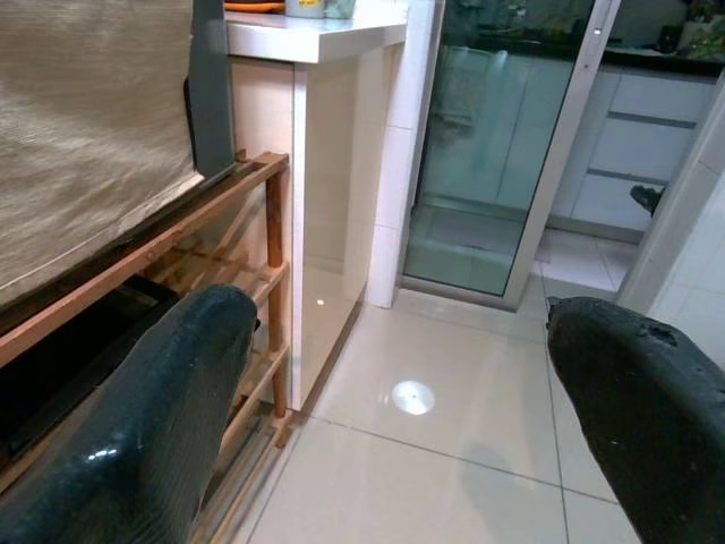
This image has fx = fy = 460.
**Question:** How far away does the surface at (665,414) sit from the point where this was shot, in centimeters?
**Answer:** 6.9 cm.

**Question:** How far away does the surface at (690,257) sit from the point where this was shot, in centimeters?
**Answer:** 110.4 cm.

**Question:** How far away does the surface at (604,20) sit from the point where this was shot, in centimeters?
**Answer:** 107.5 cm.

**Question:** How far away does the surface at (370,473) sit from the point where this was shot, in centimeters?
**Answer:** 93.8 cm.

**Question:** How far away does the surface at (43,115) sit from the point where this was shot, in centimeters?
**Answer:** 30.3 cm.

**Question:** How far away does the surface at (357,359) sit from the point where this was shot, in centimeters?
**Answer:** 120.4 cm.

